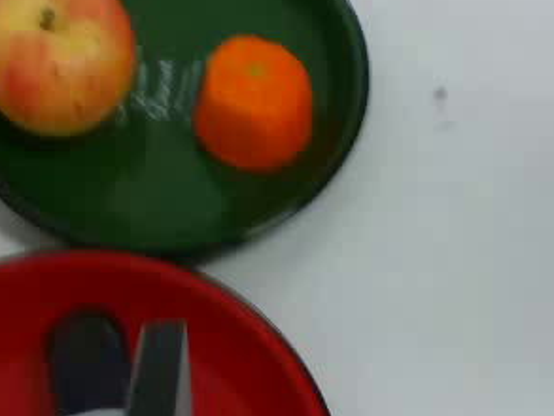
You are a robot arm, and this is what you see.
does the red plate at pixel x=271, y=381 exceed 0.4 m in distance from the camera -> Yes
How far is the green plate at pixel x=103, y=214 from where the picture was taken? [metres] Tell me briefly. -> The distance from the camera to the green plate at pixel x=103, y=214 is 0.59 m.
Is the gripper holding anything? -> No, the gripper does not appear to be holding anything.
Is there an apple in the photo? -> Yes, there is an apple at the top left.
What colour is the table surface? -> White or light grey
